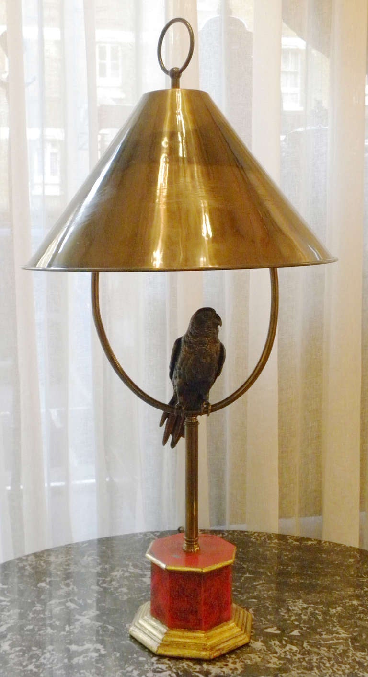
<question>Length of the straight line joining the spot at pixel 270,228 and the bronze parrot figurine located at 193,370?</question>
<answer>1 ft</answer>
<question>Identify the one closer to the camera: the brass shade rim located at 178,270 or the bronze parrot figurine located at 193,370.
Options: the bronze parrot figurine | the brass shade rim</question>
<answer>the brass shade rim</answer>
<question>The table lamp located at 180,226 and the curved brass arm located at 169,406: which of them is farther from the lens?
Options: the curved brass arm | the table lamp</question>
<answer>the curved brass arm</answer>
<question>distance camera the spot at pixel 184,148
Options: 3 ft | 6 ft | 5 ft | 2 ft</question>
<answer>5 ft</answer>
<question>Camera-wise, the spot at pixel 10,434 or the spot at pixel 270,228, which is closer?
Options: the spot at pixel 270,228 | the spot at pixel 10,434</question>
<answer>the spot at pixel 270,228</answer>
